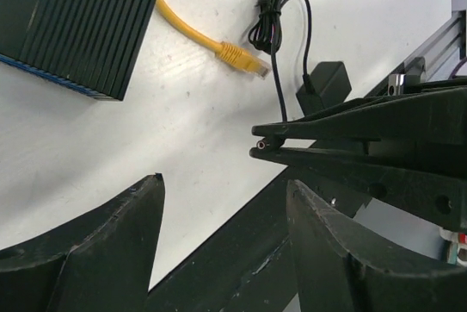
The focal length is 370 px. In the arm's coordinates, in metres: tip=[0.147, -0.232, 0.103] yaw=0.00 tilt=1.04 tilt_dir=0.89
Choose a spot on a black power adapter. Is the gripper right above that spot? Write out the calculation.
Black power adapter: pixel (325, 90)
Spot straight below the gripper: (108, 154)
Offset right in the picture ≈ 0.194 m
Offset up in the picture ≈ 0.035 m
Picture right, in the arm's axes = (cos(yaw), sin(yaw)) = (cos(0.00), sin(0.00)) = (1.000, 0.000)
Picture up, in the arm's axes = (-sin(yaw), cos(yaw)) = (0.000, 1.000)
Move = offset right × picture right + offset up × picture up = 0.194 × (1.000, 0.000) + 0.035 × (0.000, 1.000) = (0.194, 0.035) m
Goal = tip + move = (0.147, -0.232) + (0.194, 0.035) = (0.341, -0.197) m
Distance to move = √(0.194² + 0.035²) = 0.197 m
Lined up (within 0.02 m)? 0.197 ≥ 0.02, so no
